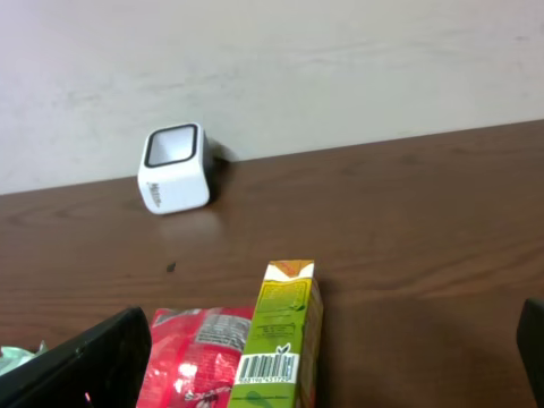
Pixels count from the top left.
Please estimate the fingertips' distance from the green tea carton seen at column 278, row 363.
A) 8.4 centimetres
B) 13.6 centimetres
B
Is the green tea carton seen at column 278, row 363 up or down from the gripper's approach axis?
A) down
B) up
A
